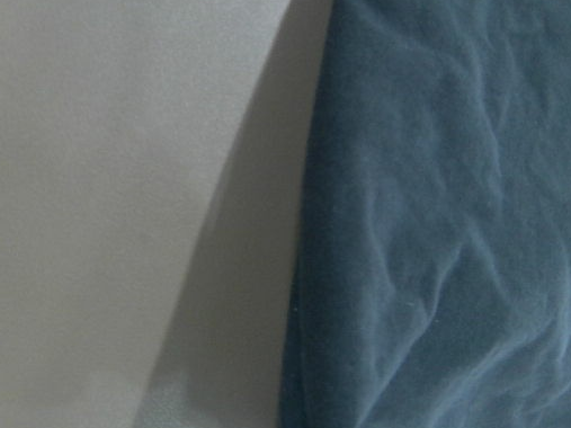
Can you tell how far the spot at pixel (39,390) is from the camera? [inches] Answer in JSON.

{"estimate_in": 5.3}

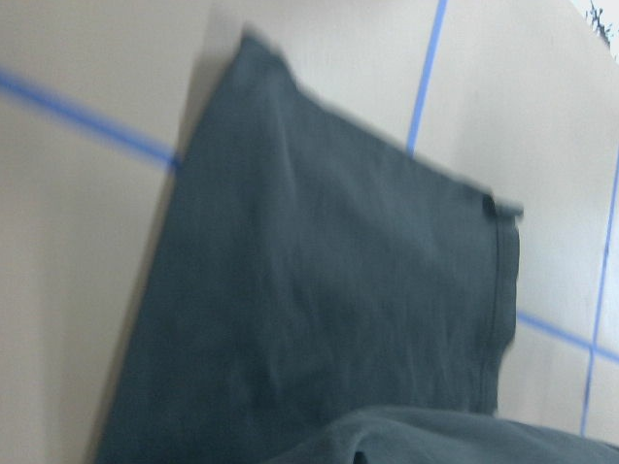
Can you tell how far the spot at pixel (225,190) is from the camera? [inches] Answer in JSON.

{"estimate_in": 11.5}

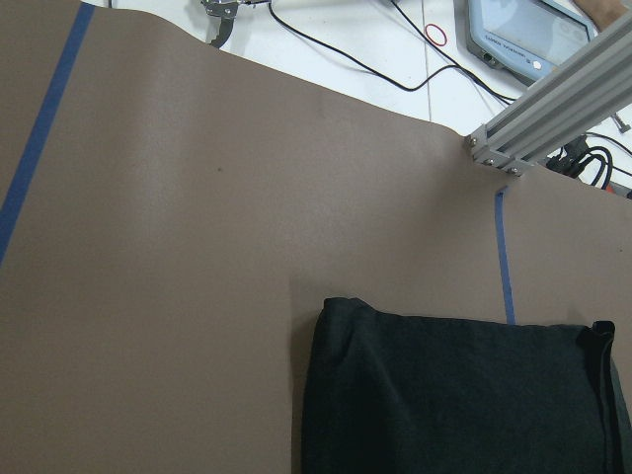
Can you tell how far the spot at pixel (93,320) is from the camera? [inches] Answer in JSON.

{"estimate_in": 10.8}

